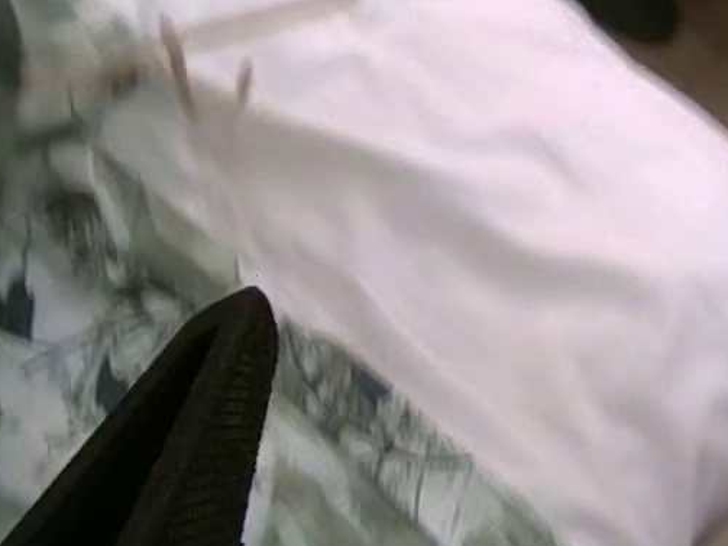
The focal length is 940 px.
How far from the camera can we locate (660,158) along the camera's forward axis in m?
0.471

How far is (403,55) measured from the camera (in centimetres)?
47.4

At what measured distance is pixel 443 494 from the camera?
0.381 m

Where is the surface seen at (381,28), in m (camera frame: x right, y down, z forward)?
(0.011, -0.121, 0.478)

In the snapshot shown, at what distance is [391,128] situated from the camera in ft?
1.484

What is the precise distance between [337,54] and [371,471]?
0.669 feet

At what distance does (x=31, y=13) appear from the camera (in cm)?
42.9

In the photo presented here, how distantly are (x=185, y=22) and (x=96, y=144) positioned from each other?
7.7 centimetres

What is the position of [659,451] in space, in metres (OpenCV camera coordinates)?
(0.135, 0.081, 0.406)

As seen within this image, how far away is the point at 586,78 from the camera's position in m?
0.494

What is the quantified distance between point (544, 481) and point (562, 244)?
11.5cm

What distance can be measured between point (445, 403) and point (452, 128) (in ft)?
0.461

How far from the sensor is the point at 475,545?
1.226 ft

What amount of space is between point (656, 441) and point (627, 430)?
15 mm

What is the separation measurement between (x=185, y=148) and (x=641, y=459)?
9.57 inches

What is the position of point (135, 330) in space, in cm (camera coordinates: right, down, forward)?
(-8.8, 2.4, 39.3)

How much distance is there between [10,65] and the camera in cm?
41.9

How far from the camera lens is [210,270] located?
1.318 feet
